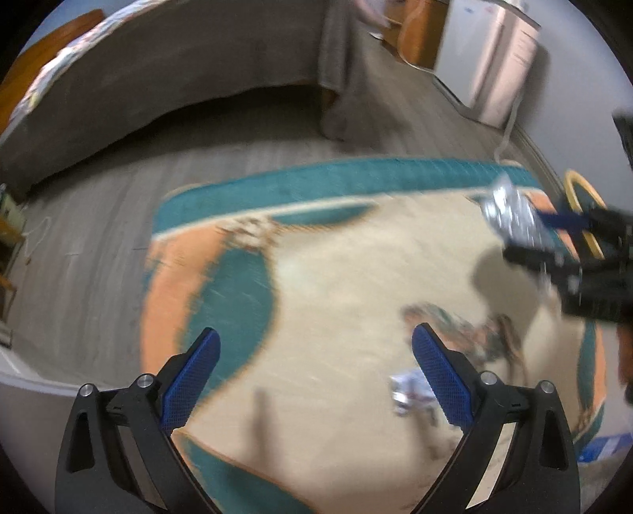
Query: The surface at (114,275) closer than the surface at (273,192)?
Result: nope
Query: distance from camera to the surface at (292,148)? (in inches)
Result: 23.5 inches
Query: Quick one: the surface at (285,95) nearer the lens than the surface at (440,197)?
Result: nope
Query: what depth is the surface at (378,344) at
(in inches)
Result: 6.4 inches
